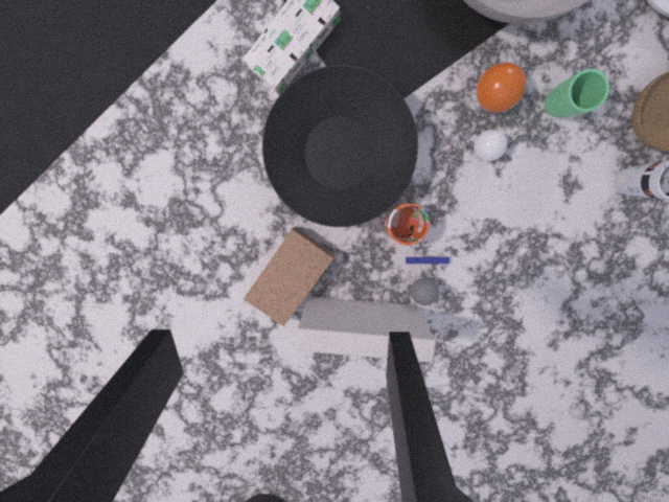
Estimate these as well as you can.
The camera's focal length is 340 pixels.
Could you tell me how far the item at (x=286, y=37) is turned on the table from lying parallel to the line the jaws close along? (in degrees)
48°.
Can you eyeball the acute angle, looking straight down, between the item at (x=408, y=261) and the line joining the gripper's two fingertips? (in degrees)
0°.
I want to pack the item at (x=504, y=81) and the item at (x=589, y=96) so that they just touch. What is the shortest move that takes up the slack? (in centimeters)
4 cm.
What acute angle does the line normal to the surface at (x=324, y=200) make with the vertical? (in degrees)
43°.
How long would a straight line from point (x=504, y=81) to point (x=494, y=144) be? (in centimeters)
7 cm.
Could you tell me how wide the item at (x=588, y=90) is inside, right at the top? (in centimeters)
4 cm.
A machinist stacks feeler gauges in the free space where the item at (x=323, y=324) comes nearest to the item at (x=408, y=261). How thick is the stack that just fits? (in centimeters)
6 cm.
